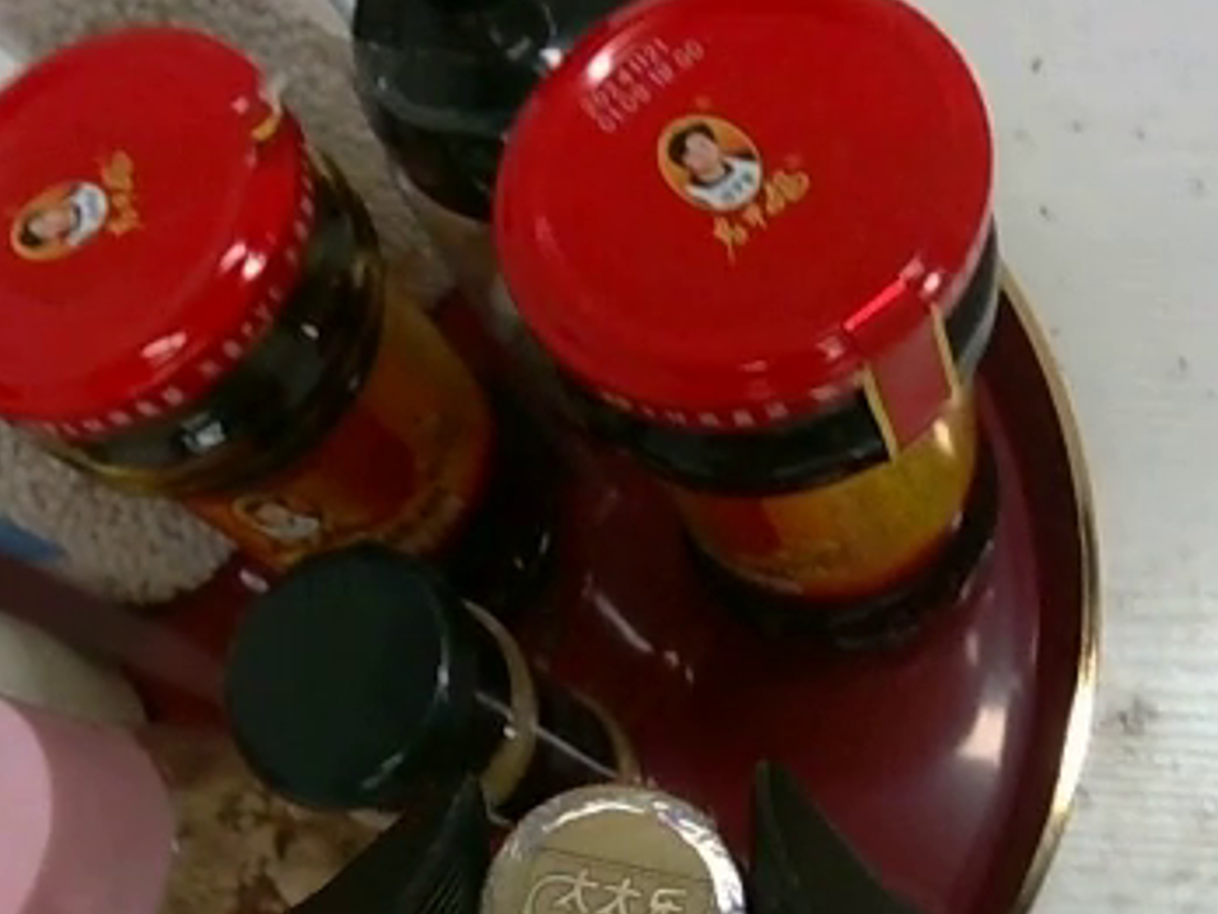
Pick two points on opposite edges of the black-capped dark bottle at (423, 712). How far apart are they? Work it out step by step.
Real span ≈ 3.9 cm
Edges: (342, 810), (497, 625)
Span in pixels = √((497 - 342)² + (810 - 625)²) = 241 px
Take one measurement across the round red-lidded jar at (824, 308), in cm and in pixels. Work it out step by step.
Real span ≈ 6.3 cm
Edges: (519, 308), (995, 308)
Span in pixels = 995 - 519 = 476 px
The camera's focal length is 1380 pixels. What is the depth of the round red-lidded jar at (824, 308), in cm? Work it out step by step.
Distance = focal length · real span / span in pixels = 1380 · 6.3 / 476 = 18.3 cm
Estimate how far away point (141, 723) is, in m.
0.330
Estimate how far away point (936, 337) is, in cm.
17.5
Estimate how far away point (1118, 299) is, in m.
0.307
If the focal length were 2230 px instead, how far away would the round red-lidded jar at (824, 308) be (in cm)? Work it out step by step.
Distance = focal length · real span / span in pixels = 2230 · 6.3 / 476 = 29.5 cm
